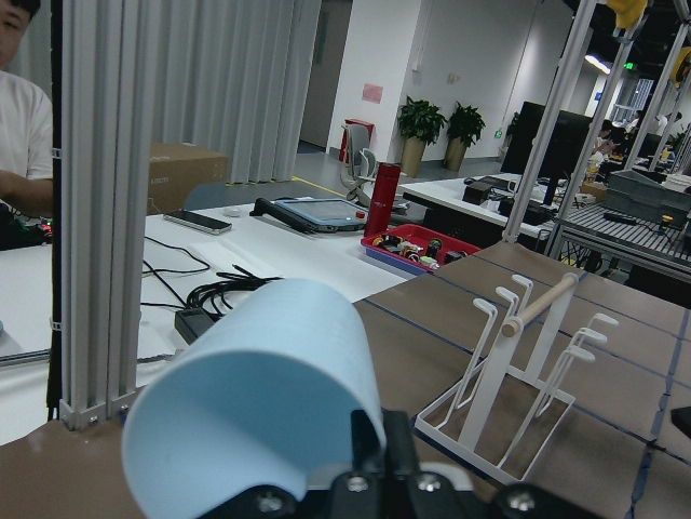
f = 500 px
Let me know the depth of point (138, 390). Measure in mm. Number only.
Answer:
524
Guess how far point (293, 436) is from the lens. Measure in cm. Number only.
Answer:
18.5
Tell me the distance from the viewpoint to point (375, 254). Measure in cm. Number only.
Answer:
130.3
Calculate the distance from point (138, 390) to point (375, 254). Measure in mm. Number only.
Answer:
845
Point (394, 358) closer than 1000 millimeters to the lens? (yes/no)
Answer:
yes
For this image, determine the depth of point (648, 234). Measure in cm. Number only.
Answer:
191.4
